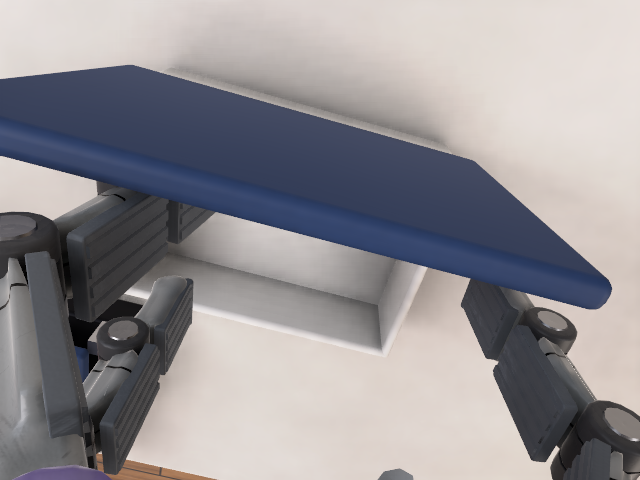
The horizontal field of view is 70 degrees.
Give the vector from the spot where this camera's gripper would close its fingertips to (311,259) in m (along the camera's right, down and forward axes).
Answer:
(-0.010, -0.002, 0.119)

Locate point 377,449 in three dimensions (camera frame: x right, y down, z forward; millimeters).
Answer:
(45, 165, 360)

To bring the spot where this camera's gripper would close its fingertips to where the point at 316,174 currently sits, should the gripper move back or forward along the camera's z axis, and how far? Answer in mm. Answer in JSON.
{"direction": "back", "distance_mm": 44}

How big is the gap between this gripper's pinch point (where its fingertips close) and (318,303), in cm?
12.0

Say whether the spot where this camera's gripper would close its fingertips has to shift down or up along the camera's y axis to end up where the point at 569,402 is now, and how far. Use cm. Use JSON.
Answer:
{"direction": "down", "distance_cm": 2.4}

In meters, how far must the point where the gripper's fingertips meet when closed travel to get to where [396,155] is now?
0.048

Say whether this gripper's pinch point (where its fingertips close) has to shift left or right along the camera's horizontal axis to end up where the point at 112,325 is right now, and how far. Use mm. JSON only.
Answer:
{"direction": "left", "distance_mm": 68}

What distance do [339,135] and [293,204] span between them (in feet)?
0.260

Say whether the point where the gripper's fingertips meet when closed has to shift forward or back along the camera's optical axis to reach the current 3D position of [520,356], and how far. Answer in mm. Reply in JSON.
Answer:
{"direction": "back", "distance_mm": 29}

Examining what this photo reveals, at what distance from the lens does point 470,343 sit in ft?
1.001

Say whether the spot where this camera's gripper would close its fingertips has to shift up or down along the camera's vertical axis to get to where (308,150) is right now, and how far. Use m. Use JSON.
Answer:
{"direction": "up", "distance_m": 0.039}

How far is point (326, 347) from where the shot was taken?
31.4 cm

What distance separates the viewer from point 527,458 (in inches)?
13.97

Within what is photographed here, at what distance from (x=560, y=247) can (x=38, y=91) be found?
0.131 m

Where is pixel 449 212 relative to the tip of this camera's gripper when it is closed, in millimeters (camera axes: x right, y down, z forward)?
(27, -20, -43)

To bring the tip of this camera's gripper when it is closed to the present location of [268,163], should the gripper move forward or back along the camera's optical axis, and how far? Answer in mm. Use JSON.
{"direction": "back", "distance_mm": 46}

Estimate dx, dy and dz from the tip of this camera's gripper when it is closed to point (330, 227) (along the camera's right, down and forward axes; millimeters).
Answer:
(-3, -16, -61)

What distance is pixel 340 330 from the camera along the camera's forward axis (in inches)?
10.02

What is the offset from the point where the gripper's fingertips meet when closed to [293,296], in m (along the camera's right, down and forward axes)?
(-0.020, 0.020, 0.117)

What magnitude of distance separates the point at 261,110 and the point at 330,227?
9.0 centimetres
